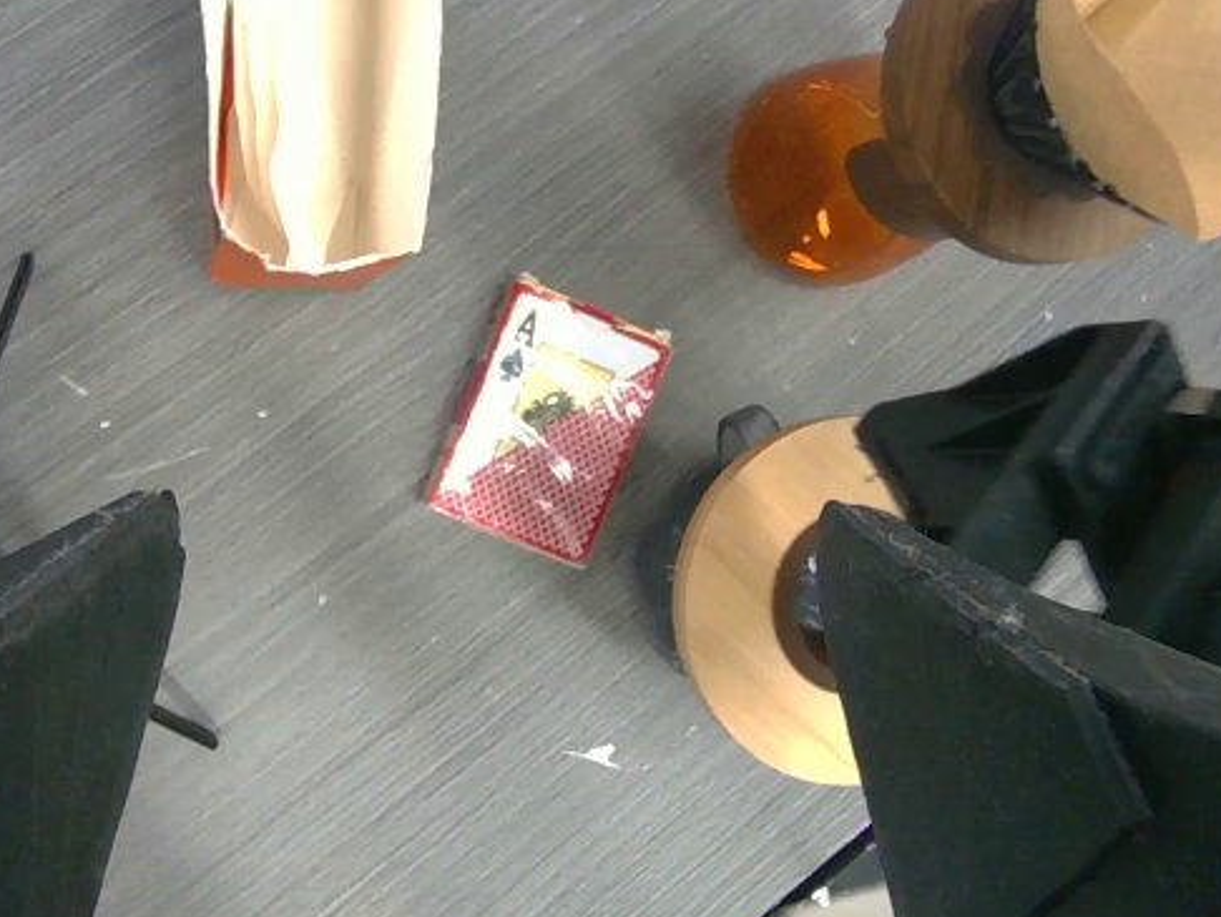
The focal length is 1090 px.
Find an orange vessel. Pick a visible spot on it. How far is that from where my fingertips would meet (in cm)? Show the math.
Where the fingertips would meet: at (493, 519), depth ≈ 14.9 cm
Orange vessel: at (807, 184), depth ≈ 39.7 cm
Ahead = object depth − fingertip depth = 39.7 − 14.9 = 24.8 cm
Right of the fingertips ≈ 11.1 cm
Down from the fingertips ≈ -9.2 cm
Total distance = √(ahead² + right² + down²) = √(24.8² + 11.1² + (-9.2)²) = 28.7 cm
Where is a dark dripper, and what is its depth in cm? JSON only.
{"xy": [1028, 66], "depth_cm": 26.6}
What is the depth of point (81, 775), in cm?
11.6
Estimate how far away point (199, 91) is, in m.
0.399
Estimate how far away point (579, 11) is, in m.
0.428
